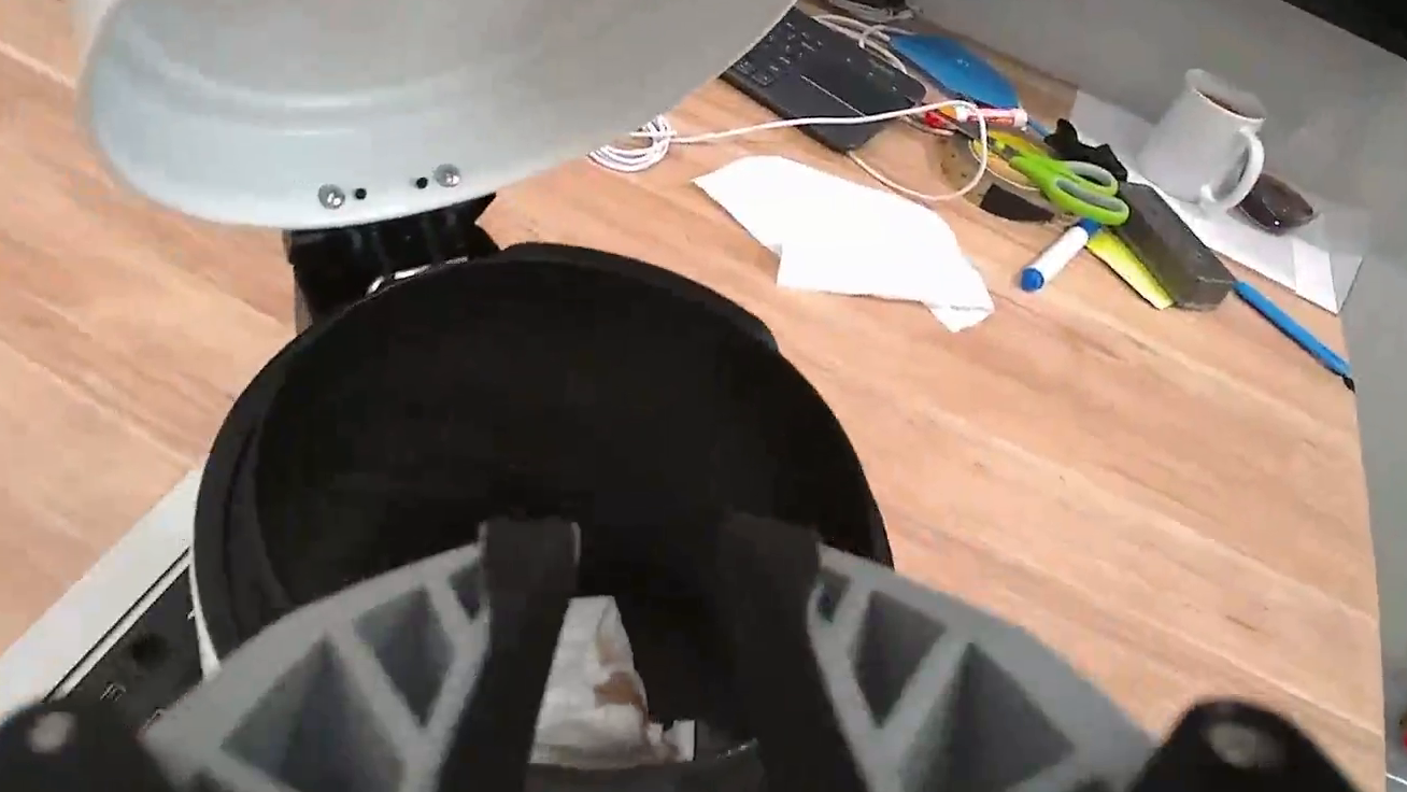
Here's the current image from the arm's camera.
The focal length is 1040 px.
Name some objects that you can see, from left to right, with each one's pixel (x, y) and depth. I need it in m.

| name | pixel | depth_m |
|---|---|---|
| black keyboard | [803, 68] | 0.915 |
| white paper napkin | [828, 234] | 0.734 |
| green scissors | [1088, 193] | 0.838 |
| white mug | [1207, 150] | 0.892 |

